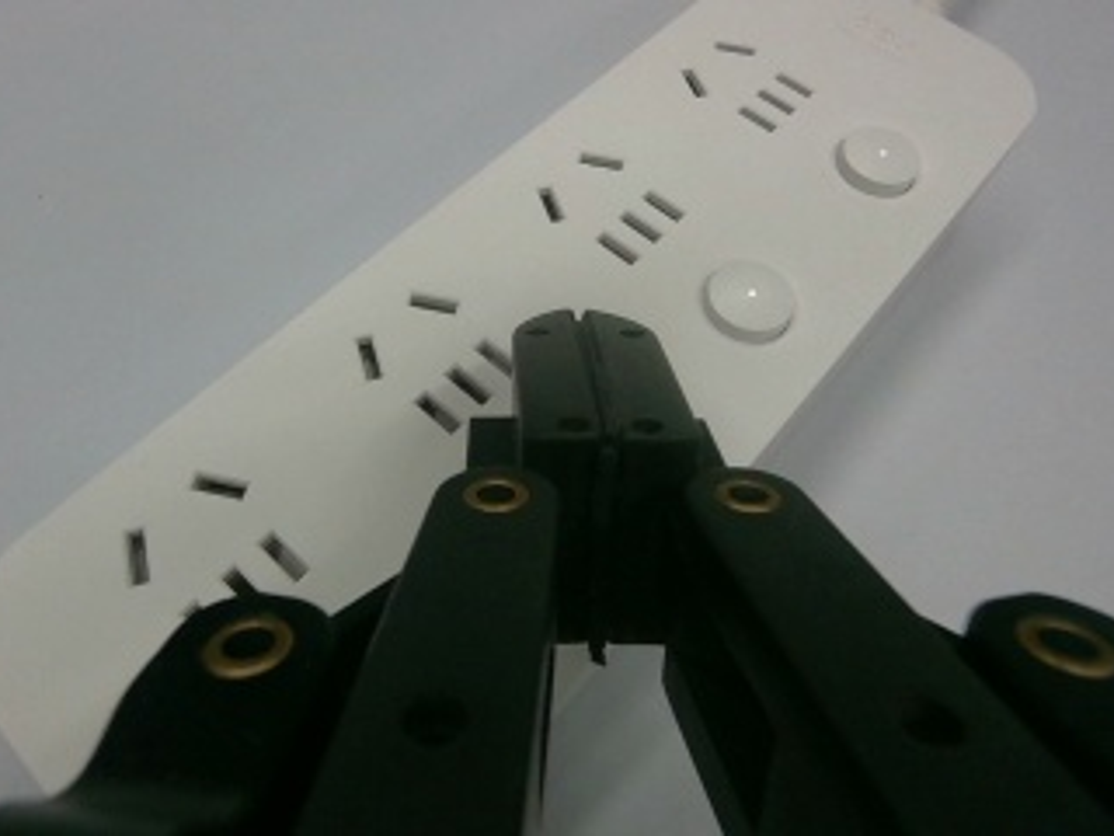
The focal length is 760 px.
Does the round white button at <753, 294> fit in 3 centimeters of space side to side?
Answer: yes
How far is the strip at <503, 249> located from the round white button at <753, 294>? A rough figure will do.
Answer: approx. 4 centimeters
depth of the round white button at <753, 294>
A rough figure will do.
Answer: approx. 12 centimeters
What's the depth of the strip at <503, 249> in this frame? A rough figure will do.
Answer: approx. 13 centimeters
